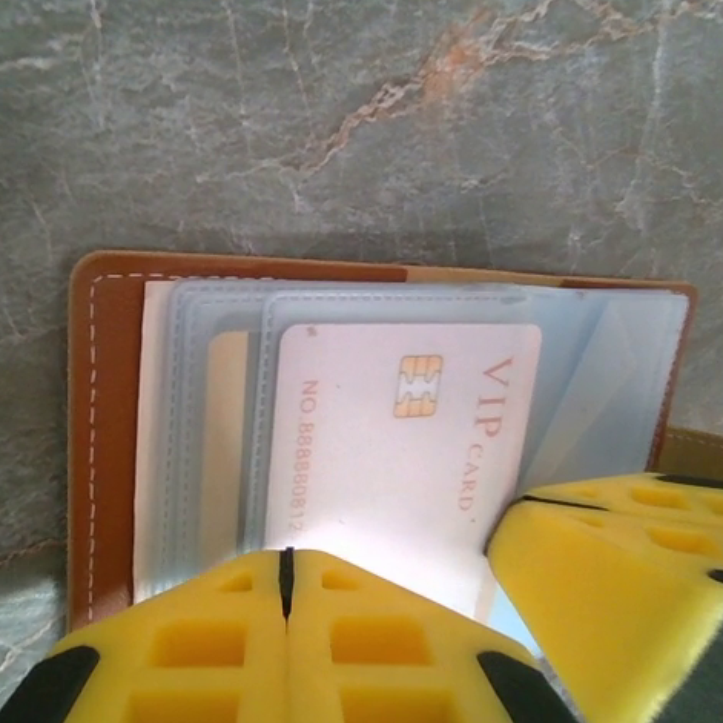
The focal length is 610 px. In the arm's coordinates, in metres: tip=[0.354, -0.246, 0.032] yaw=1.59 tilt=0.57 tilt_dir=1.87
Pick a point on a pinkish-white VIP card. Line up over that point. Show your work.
Pinkish-white VIP card: at (409, 435)
Where the gripper would land: (255, 550)
Gap right in the picture ~ 0.029 m
Gap up in the picture ~ 0.015 m
Picture right, in the arm's axes = (cos(yaw), sin(yaw)) = (cos(1.59), sin(1.59)) = (-0.019, 1.000)
Picture up, in the arm's axes = (-sin(yaw), cos(yaw)) = (-1.000, -0.019)
Move = gap right * picture right + gap up * picture up = 0.029 * (-0.019, 1.000) + 0.015 * (-1.000, -0.019) = (-0.016, 0.029) m
New position = tip + move = (0.354, -0.246) + (-0.016, 0.029) = (0.338, -0.217) m
Distance to move = sqrt((-0.016)**2 + 0.029**2) = 0.033 m
Lined up before moving (within 0.02 m)? 0.033 >= 0.02, so no
